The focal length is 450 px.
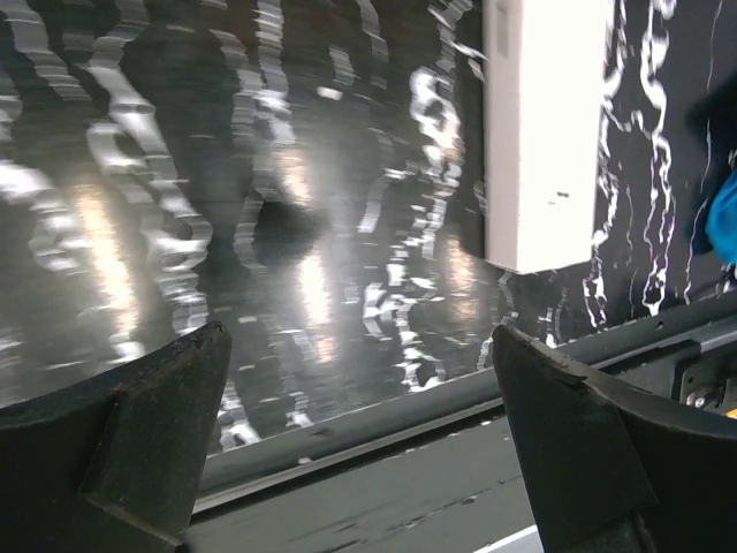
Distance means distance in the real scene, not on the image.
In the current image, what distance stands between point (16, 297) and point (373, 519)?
0.262 m

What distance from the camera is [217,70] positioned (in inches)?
8.62

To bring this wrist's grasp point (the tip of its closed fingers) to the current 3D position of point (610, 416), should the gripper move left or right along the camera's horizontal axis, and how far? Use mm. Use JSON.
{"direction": "right", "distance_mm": 47}

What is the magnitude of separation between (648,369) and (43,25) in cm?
46.5

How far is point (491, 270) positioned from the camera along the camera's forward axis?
0.996ft

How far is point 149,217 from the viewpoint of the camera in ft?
0.742

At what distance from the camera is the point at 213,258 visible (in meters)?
0.242

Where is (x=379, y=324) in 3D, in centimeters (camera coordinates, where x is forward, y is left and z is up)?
(28.6, -0.6, -2.8)

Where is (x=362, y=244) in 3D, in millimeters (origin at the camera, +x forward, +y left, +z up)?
(268, 5, 21)

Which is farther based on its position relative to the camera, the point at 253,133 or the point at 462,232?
the point at 462,232

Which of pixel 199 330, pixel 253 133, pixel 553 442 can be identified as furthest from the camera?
pixel 253 133

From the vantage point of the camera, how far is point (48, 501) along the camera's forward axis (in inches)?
2.54

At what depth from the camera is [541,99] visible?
0.242 meters

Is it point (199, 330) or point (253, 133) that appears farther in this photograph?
point (253, 133)

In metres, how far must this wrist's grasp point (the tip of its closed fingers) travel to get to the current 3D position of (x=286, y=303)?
0.122

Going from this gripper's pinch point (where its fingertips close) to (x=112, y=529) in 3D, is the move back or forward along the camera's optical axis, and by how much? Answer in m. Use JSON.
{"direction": "back", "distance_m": 0.068}

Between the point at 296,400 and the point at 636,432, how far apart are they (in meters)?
0.230

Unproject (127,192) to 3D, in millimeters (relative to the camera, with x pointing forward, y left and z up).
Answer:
(220, 120, 43)

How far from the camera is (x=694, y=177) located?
0.345m

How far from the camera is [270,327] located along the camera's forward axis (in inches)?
10.35

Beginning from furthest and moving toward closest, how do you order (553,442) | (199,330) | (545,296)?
(545,296) > (199,330) > (553,442)

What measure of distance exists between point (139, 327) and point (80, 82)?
121 millimetres

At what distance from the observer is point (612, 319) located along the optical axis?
354mm

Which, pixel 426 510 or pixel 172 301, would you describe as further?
pixel 426 510

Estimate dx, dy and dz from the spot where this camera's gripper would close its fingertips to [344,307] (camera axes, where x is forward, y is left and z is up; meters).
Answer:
(0.126, 0.014, 0.003)

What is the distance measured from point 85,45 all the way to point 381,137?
5.80 inches
